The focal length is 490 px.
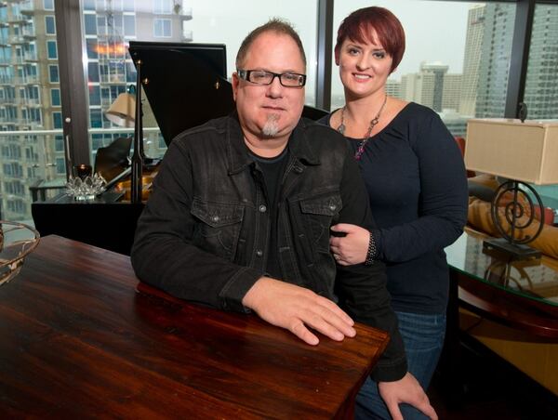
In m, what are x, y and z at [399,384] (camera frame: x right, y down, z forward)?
(0.29, 0.42, 1.17)

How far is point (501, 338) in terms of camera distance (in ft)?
7.15

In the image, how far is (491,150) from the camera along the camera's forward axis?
83.5 inches

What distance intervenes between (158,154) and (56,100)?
109cm

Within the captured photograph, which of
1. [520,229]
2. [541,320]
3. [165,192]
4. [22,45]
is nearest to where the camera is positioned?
[165,192]

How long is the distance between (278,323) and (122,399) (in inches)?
11.1

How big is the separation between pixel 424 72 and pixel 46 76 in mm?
3818

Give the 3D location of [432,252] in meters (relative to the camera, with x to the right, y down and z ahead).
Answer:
(0.44, 0.12, 1.39)

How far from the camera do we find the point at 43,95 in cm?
438

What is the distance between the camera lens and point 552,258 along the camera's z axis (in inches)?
82.7

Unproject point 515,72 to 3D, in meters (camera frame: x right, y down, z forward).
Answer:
(2.74, -1.59, 5.61)

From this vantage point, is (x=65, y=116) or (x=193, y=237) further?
(x=65, y=116)

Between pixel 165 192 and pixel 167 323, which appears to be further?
pixel 165 192

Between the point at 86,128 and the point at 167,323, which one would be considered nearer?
the point at 167,323

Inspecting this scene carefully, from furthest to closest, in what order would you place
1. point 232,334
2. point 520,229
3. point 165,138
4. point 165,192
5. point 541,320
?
point 165,138 > point 520,229 > point 541,320 > point 165,192 > point 232,334

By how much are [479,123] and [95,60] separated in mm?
3544

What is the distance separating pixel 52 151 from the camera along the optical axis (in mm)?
4578

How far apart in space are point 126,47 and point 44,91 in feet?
2.73

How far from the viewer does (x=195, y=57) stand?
2562 millimetres

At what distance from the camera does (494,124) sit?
2.10 m

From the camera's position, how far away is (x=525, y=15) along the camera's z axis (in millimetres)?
5445

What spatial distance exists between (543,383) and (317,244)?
146 cm

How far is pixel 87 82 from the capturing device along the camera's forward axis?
174 inches
